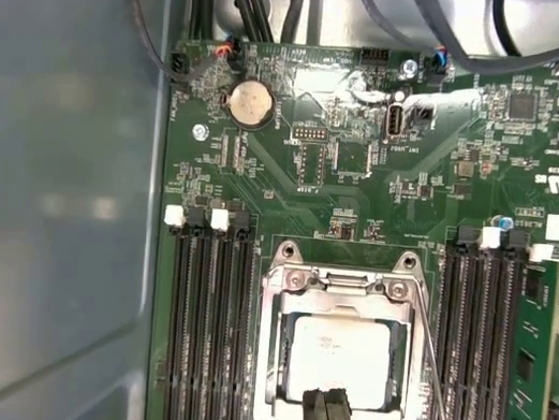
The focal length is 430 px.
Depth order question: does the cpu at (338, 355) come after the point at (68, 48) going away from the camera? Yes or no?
yes
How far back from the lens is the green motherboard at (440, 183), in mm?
around 191 mm
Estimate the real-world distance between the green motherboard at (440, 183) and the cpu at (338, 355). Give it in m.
around 0.090 m
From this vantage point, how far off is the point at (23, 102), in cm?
around 11.6 cm
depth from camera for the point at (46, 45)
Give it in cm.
around 12.4 cm
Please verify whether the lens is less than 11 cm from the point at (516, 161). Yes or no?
no
